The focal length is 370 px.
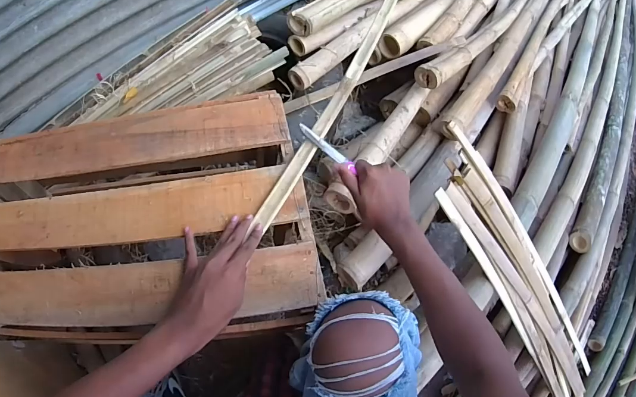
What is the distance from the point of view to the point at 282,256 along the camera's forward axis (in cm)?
46.6

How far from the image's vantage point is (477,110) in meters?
0.884

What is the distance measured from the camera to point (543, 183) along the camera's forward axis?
0.819 m

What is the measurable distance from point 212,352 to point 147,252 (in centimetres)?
28.6

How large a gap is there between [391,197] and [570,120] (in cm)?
85.8

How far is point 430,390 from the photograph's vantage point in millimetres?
867

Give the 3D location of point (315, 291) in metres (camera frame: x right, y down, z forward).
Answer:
(-0.001, 0.118, 0.454)

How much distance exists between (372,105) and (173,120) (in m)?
0.755

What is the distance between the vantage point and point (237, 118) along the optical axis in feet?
1.792

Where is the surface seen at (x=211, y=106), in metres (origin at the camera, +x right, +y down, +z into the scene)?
(-0.169, -0.148, 0.554)

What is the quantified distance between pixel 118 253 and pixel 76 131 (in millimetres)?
366

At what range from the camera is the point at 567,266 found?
3.268 feet

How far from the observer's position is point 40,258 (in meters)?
0.597

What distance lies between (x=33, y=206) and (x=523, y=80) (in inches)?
47.49

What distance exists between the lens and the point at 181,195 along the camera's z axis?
1.609ft

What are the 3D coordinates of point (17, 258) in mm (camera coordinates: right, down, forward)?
(-584, 140, 540)

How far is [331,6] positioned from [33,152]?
2.476 feet

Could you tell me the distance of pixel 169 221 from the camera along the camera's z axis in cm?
47.0
